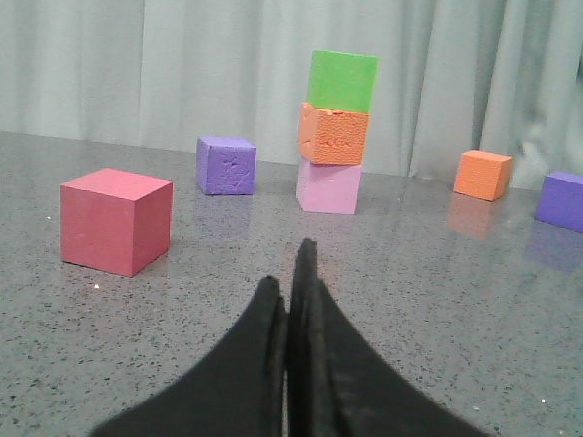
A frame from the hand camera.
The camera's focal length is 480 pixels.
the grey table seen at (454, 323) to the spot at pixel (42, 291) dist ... 287 millimeters
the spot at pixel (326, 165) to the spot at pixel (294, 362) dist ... 455 millimeters
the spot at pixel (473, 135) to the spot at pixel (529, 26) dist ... 184 millimeters
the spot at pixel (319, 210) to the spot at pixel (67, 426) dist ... 376 millimeters
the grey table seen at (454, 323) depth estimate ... 354 millimeters
